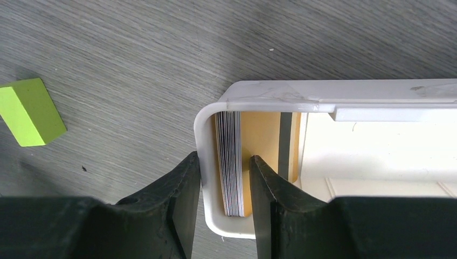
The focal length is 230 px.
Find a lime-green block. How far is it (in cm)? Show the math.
Position in the image: (29, 113)
Opposite edges: (13, 82), (45, 144)
Span in pixels = √((45 - 13)² + (144 - 82)²) = 70 px
Actual span ≈ 5.1 cm
Depth = focal length × actual span / span in pixels = 230 × 5.1 / 70 = 16.8 cm
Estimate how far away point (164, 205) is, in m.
0.06
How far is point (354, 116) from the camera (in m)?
0.11
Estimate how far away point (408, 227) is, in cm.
3.2
